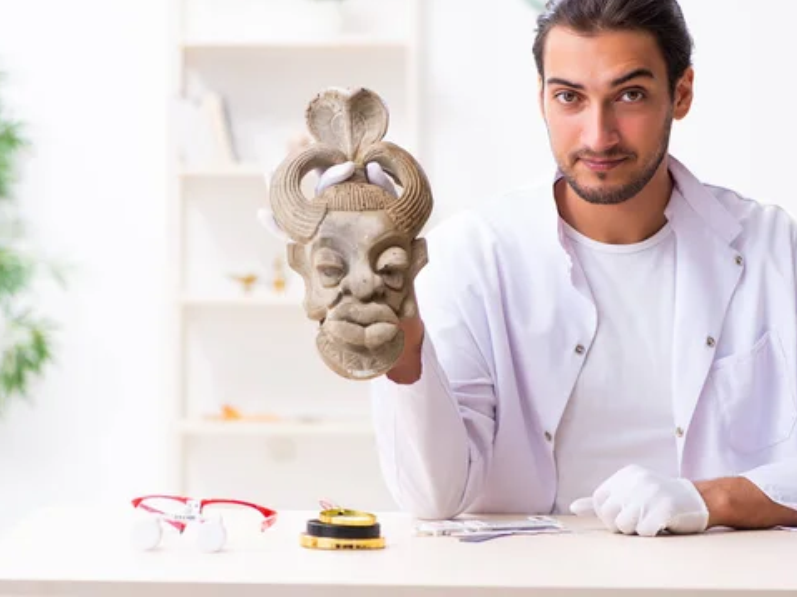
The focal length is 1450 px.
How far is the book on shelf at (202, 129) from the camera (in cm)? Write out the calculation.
Edge pixels: (206, 91), (206, 167)
Actual span ~ 22.3 cm
Span in pixels = 167 - 91 = 76 px
Distance = focal length * actual span / span in pixels = 1450 * 22.3 / 76 = 425.5 cm
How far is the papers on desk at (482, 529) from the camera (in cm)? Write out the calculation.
Edge pixels: (416, 531), (565, 528)
Actual span ~ 17.3 cm
Span in pixels = sqrt((565 - 416)**2 + (531 - 528)**2) = 149 px
Distance = focal length * actual span / span in pixels = 1450 * 17.3 / 149 = 168.4 cm
